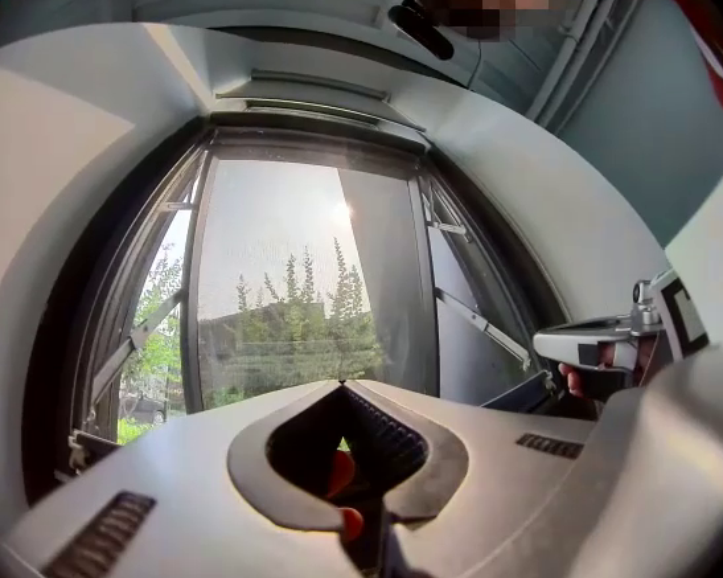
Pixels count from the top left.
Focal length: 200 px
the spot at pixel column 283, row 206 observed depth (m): 0.50
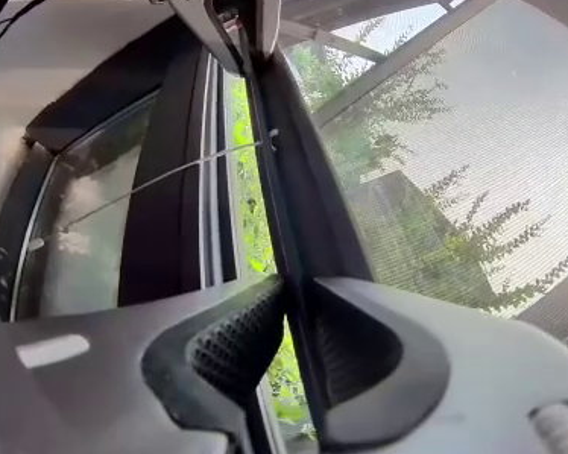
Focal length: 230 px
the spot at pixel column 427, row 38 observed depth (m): 0.36
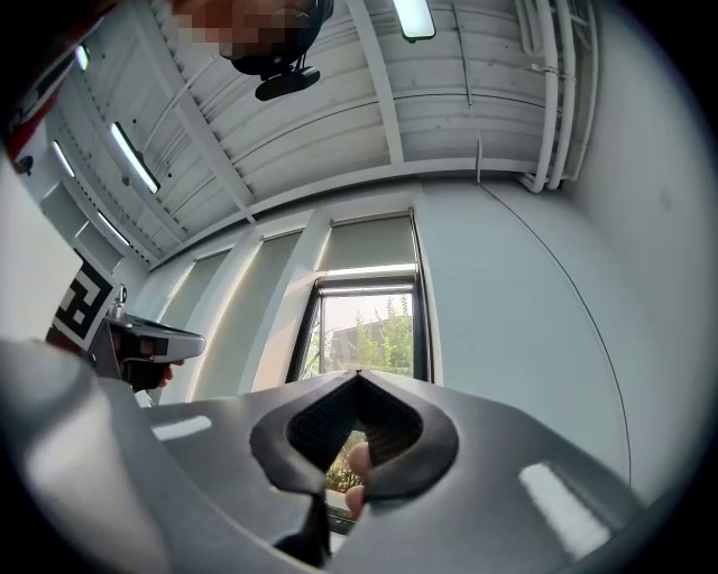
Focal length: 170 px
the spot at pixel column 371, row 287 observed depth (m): 1.12
